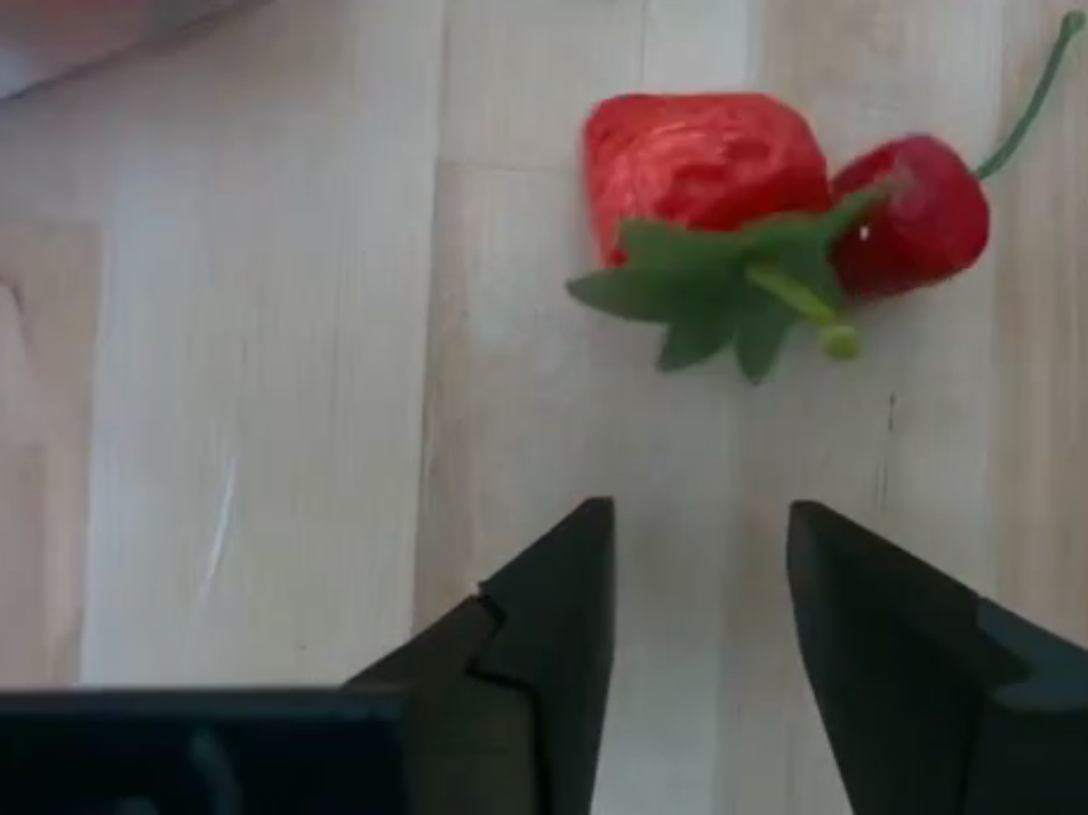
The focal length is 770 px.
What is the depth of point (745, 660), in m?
0.117
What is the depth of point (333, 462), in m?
0.108
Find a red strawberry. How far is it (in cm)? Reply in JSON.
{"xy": [691, 168], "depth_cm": 9.1}
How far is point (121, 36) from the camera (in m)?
0.102
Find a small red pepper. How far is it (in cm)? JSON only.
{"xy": [912, 215], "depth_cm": 10.2}
